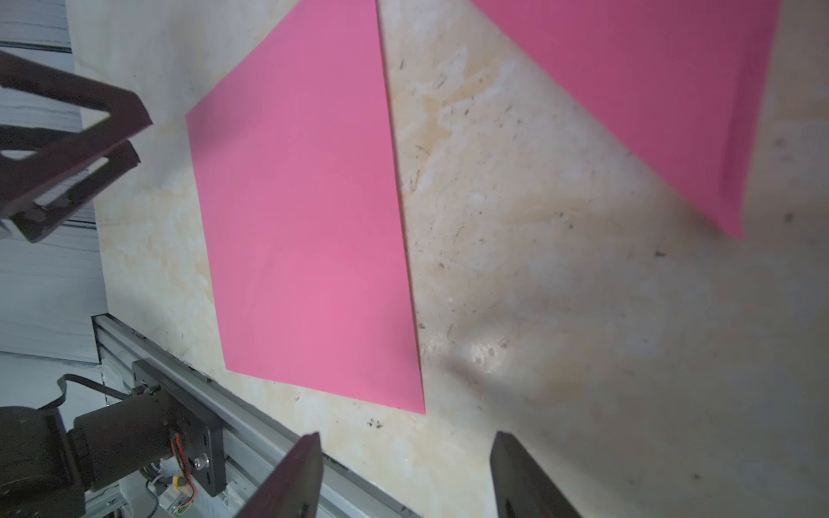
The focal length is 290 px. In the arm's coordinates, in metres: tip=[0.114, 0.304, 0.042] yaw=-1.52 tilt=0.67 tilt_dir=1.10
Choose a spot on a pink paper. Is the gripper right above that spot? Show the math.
Pink paper: at (289, 130)
Going straight down, the gripper lands at: (451, 396)
Offset right in the picture ~ -0.096 m
Offset up in the picture ~ 0.111 m
Picture right, in the arm's axes = (cos(yaw), sin(yaw)) = (cos(-1.52), sin(-1.52)) = (0.051, -0.999)
Picture up, in the arm's axes = (-sin(yaw), cos(yaw)) = (0.999, 0.051)
Move = offset right * picture right + offset up * picture up = -0.096 * (0.051, -0.999) + 0.111 * (0.999, 0.051) = (0.106, 0.102) m
Goal = tip + move = (0.114, 0.304) + (0.106, 0.102) = (0.220, 0.406) m
Length of the move = sqrt(0.106**2 + 0.102**2) = 0.147 m
Lined up (within 0.02 m)? 0.147 >= 0.02, so no
